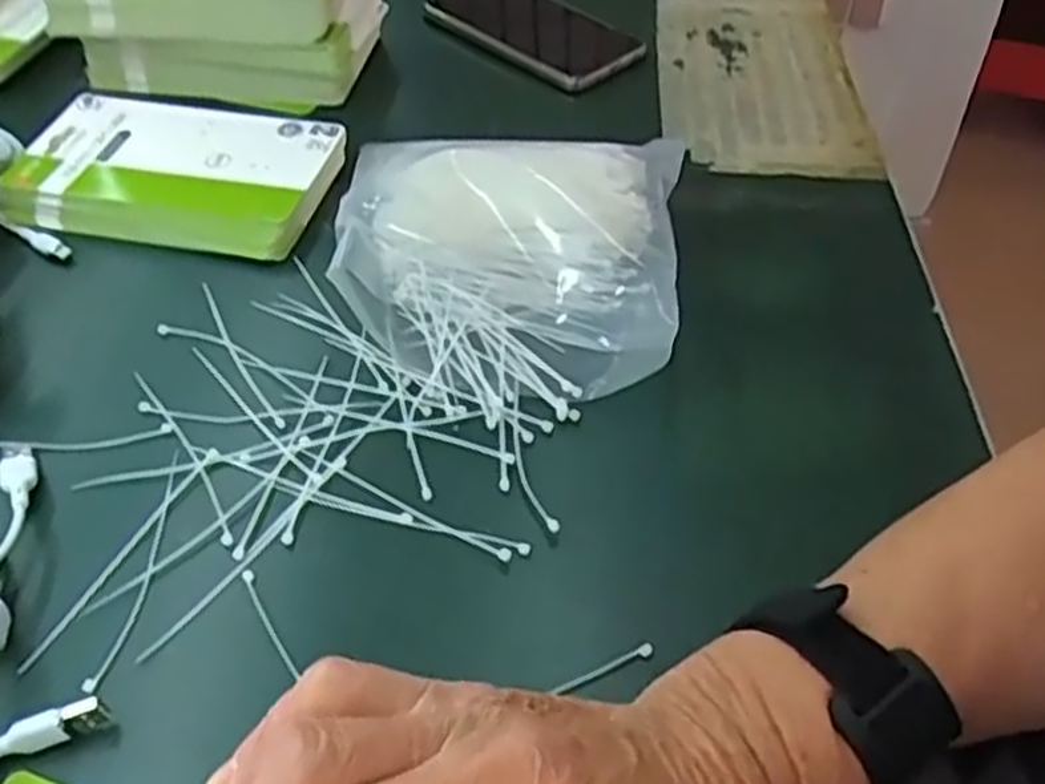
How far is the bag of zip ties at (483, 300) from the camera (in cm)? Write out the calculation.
Endpoints: (327, 278), (675, 278)
Real size ≈ 18.1 cm
Size in pixels = 675 − 327 = 348 px
Focal length ≈ 990 px
Depth = focal length × real size ÷ size in pixels = 990 × 18.1 ÷ 348 = 51.5 cm
